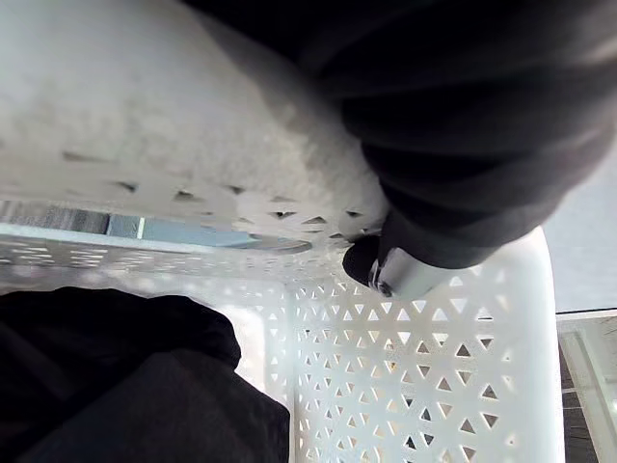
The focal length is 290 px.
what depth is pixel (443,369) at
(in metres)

0.126 metres

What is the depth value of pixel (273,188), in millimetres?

75 millimetres

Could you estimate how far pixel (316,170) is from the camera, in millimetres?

69 millimetres

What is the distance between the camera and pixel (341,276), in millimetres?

201 millimetres

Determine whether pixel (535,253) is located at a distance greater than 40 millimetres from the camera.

Yes

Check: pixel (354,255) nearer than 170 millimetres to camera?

Yes

